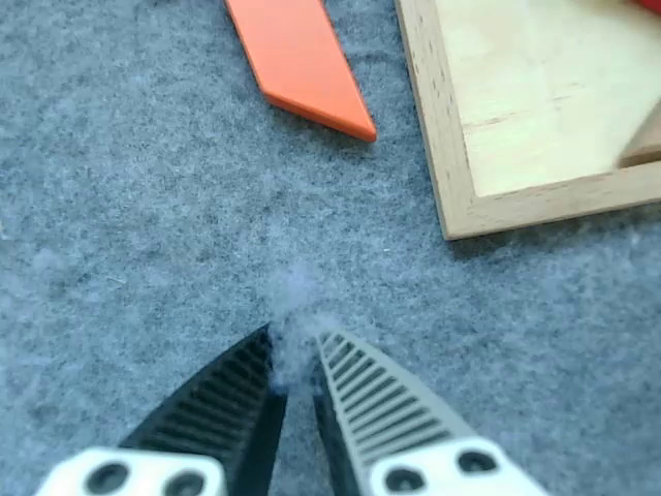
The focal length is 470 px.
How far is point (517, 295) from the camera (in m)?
0.125
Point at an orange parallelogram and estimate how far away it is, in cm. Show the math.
Pixel: (301, 62)
Edge pixels: (260, 87), (343, 51)
Size in pixels = √((343 - 260)² + (87 - 51)²) = 90 px
Actual size ≈ 2.5 cm
Depth = focal length · actual size / size in pixels = 470 · 2.5 / 90 = 13.1 cm
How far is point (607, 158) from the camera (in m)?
0.124
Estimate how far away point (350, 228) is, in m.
0.132
